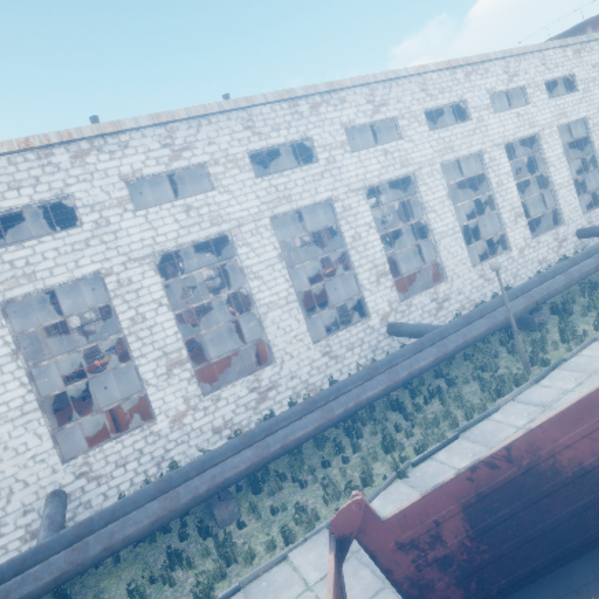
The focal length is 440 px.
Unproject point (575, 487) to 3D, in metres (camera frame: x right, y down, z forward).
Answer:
(2.72, 1.84, 4.58)

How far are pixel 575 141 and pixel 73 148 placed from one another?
27840mm

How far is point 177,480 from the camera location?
1133cm

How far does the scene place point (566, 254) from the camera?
77.7 ft

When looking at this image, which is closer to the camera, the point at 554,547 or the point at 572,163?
the point at 554,547

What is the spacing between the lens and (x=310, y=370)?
663 inches

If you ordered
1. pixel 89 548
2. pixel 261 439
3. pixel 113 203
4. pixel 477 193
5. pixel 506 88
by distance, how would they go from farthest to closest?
pixel 477 193 → pixel 506 88 → pixel 113 203 → pixel 261 439 → pixel 89 548

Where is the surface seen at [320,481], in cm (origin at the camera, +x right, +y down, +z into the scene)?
(46, 420, 1058)

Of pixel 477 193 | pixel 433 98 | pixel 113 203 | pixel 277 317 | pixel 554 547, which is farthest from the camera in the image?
pixel 477 193

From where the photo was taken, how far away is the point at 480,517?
4.76 m

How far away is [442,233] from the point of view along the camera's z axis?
65.2 feet

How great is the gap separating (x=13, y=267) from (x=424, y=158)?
16545mm

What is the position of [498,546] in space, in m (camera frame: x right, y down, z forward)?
(2.04, 2.53, 4.80)

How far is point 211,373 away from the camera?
1808 cm

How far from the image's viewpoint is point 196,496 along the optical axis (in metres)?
10.5

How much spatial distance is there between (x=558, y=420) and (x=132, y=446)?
12.8 m

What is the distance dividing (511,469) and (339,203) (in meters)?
14.1

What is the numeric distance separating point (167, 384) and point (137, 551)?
191 inches

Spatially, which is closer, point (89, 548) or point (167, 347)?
point (89, 548)

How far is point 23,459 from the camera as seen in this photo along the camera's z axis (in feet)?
41.8

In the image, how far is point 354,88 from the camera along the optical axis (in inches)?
705

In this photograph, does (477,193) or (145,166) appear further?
(477,193)

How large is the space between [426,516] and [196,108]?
14203mm
